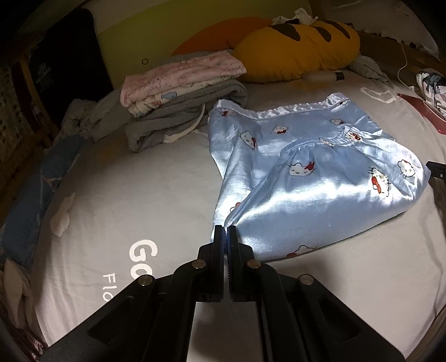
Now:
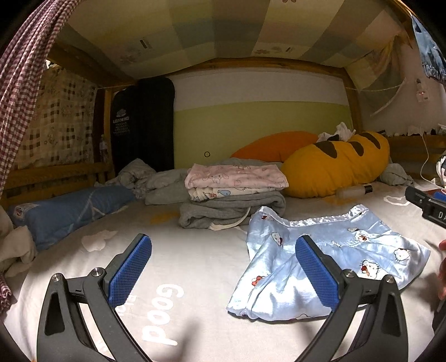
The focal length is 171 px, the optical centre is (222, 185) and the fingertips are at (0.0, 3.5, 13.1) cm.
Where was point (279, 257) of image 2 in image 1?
[257, 166]
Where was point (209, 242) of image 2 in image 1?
[165, 162]
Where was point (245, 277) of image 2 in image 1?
[221, 207]
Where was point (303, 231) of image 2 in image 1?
[277, 123]
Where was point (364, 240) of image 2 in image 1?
[357, 139]
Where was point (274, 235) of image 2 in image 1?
[244, 136]
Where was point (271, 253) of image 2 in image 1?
[246, 163]
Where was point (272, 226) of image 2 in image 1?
[238, 124]
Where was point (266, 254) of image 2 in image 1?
[241, 167]
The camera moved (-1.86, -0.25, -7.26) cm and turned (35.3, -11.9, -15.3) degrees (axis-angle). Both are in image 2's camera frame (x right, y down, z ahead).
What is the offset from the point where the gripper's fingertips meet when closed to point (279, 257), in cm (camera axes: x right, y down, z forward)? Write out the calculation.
In image 1: (257, 166)
Lens distortion: too large to triangulate
Estimated depth ≈ 23.0 cm
Right of the camera ≈ 8.7 cm
Down from the camera ≈ 10.9 cm
Offset = (right, down, depth) − fingertips = (8.7, 10.9, 23.0) − (0.0, 3.5, 13.1) = (8.7, 7.4, 9.9) cm
If I closed now, would that point be between the fingertips? no
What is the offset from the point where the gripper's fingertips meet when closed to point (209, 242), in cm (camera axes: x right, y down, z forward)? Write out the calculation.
In image 1: (165, 162)
Lens distortion: too large to triangulate
Estimated depth ≈ 34.0 cm
Right of the camera ≈ -2.7 cm
Down from the camera ≈ 11.9 cm
Offset = (right, down, depth) − fingertips = (-2.7, 11.9, 34.0) − (0.0, 3.5, 13.1) = (-2.7, 8.4, 20.9) cm
If I closed now, would that point be between the fingertips? no
